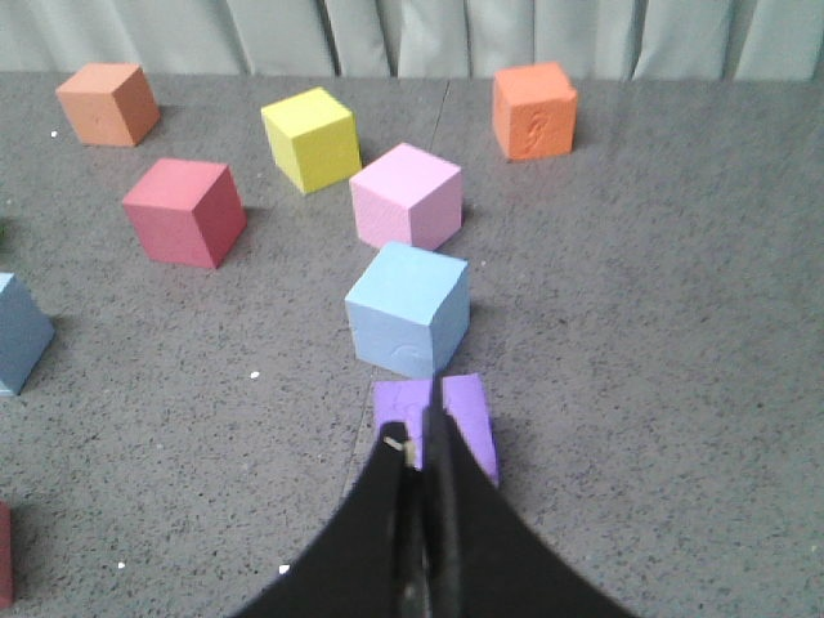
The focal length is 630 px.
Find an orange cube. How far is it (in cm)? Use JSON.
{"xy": [533, 97], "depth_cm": 54.4}
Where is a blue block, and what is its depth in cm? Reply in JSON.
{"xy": [407, 305], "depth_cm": 38.1}
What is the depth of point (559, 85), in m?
0.55
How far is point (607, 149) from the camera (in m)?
0.58
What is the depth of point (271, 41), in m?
0.71
